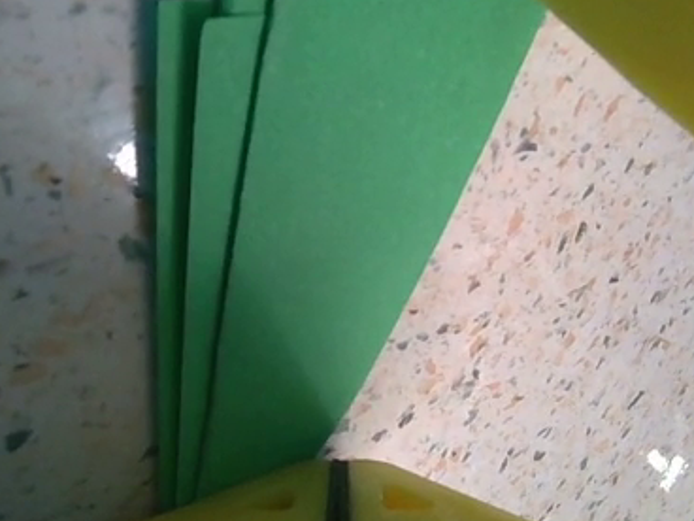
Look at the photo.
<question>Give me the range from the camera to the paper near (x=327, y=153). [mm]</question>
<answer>Its depth is about 68 mm.</answer>
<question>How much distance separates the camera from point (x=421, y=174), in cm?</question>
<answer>Roughly 7.8 cm from the viewpoint.</answer>
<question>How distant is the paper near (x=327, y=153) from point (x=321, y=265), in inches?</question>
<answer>It's about 0.5 in.</answer>
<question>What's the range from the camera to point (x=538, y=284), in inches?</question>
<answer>4.3 in or so.</answer>
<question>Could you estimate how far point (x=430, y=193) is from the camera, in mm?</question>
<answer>81 mm, roughly.</answer>
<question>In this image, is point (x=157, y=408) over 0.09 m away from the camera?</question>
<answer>nope</answer>
